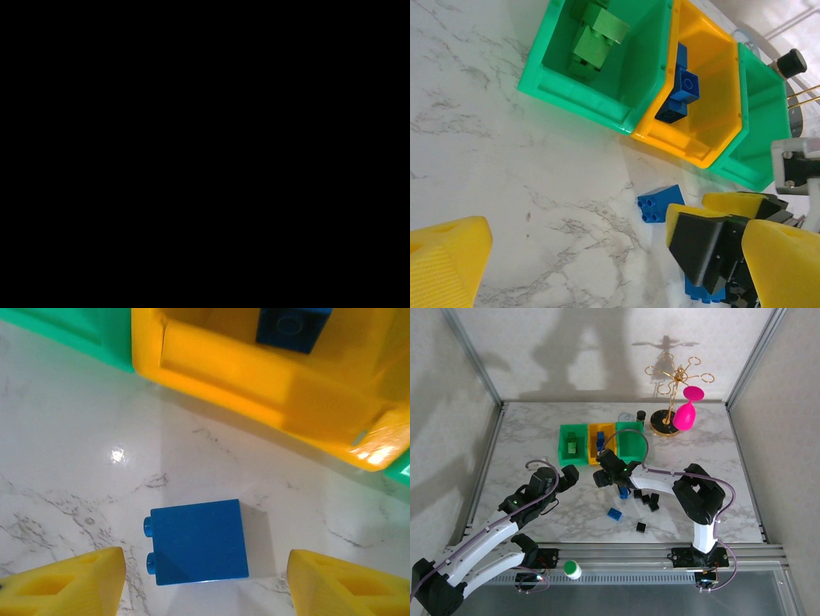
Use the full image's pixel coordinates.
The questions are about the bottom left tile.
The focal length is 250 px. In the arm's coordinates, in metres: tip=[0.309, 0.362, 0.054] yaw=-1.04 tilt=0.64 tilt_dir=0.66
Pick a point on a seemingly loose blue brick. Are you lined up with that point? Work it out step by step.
Seemingly loose blue brick: pixel (199, 542)
Spot straight below the gripper: (208, 557)
Gap right in the image ≈ -0.004 m
Gap up in the image ≈ 0.006 m
Image right, in the arm's axes = (cos(yaw), sin(yaw)) = (cos(-1.04), sin(-1.04)) = (0.506, -0.862)
Image up, in the arm's axes = (-sin(yaw), cos(yaw)) = (0.862, 0.506)
Move = gap right · image right + gap up · image up = -0.004 · (0.506, -0.862) + 0.006 · (0.862, 0.506) = (0.003, 0.006) m
Target = tip + move = (0.309, 0.362) + (0.003, 0.006) = (0.312, 0.368) m
Distance to move = √(0.003² + 0.006²) = 0.007 m
Lined up (within 0.02 m)? 0.007 < 0.02, so yes
